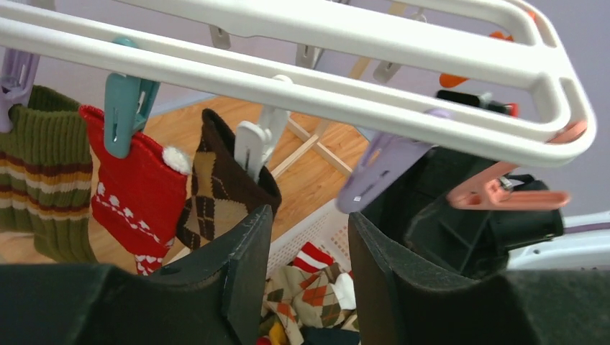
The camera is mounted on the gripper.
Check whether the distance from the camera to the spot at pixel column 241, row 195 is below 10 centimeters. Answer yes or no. no
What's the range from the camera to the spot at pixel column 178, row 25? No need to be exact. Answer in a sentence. It's 56 centimeters away.
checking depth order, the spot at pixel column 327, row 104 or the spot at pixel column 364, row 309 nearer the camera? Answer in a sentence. The nearer one is the spot at pixel column 364, row 309.
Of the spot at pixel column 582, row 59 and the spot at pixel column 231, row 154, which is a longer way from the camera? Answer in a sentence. My answer is the spot at pixel column 582, row 59.
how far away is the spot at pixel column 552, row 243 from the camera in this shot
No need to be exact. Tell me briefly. Roughly 34 centimeters.
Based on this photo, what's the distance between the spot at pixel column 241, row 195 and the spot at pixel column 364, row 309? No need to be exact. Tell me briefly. approx 11 centimeters
